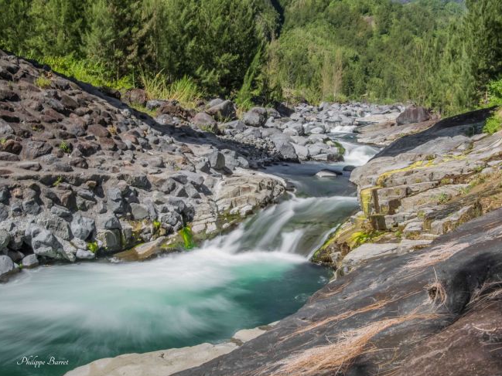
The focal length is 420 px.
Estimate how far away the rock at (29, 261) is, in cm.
626.2
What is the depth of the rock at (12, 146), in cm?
744.1
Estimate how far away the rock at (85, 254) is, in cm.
672.7
